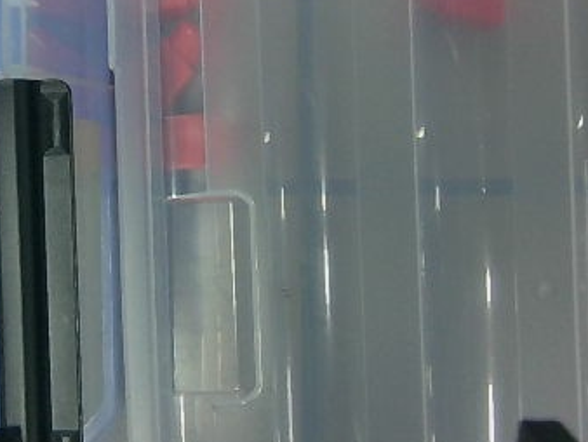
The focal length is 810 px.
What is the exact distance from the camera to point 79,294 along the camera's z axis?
12.91 inches

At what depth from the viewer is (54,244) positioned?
0.320 metres

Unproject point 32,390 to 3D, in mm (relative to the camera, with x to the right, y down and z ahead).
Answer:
(-105, 68, 320)

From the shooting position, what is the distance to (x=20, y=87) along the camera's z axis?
30.8 cm

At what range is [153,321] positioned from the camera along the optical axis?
1.039 ft

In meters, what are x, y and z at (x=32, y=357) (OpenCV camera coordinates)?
(-0.105, 0.055, 0.319)

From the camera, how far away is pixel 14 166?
311mm

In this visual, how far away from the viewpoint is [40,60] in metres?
0.330

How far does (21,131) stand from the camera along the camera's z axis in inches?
12.19

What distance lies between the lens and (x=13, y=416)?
1.048 feet

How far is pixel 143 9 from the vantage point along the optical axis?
30.9cm

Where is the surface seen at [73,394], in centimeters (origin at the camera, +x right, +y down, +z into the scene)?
(-8.9, 7.0, 32.6)
